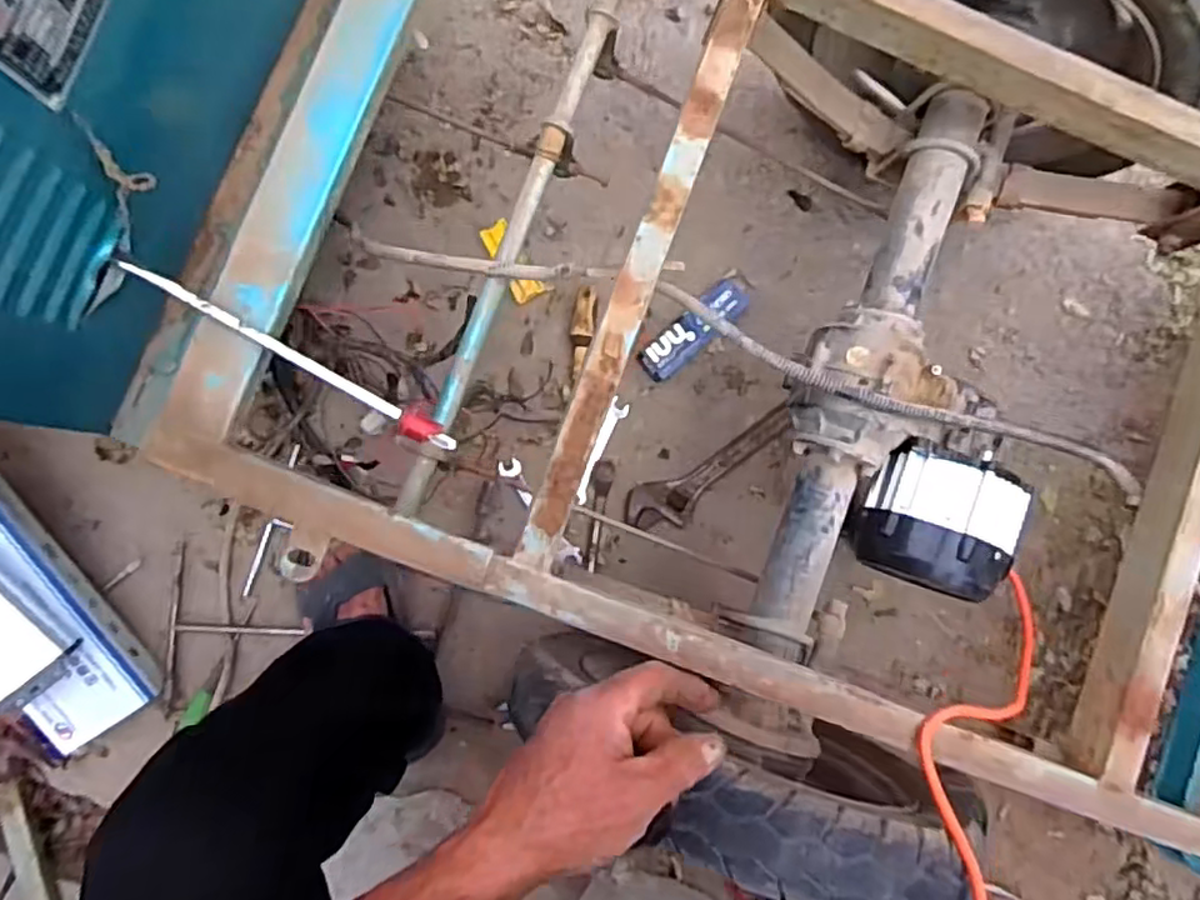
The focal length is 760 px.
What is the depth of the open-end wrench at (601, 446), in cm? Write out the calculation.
Edge pixels: (625, 403), (577, 504)
Actual span across the view ≈ 13.7 cm
Span in pixels = √((625 - 577)² + (504 - 403)²) = 112 px
Distance from the camera = focal length × actual span / span in pixels = 760 × 13.7 / 112 = 93.0 cm
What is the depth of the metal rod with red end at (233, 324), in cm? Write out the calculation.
Edge pixels: (114, 264), (456, 449)
Actual span across the view ≈ 29.5 cm
Span in pixels = √((456 - 114)² + (449 - 264)²) = 389 px
Distance from the camera = focal length × actual span / span in pixels = 760 × 29.5 / 389 = 57.6 cm
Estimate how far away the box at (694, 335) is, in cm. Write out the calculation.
Edge pixels: (644, 372), (748, 283)
Actual span across the view ≈ 16.8 cm
Span in pixels = √((748 - 644)² + (372 - 283)²) = 137 px
Distance from the camera = focal length × actual span / span in pixels = 760 × 16.8 / 137 = 93.2 cm
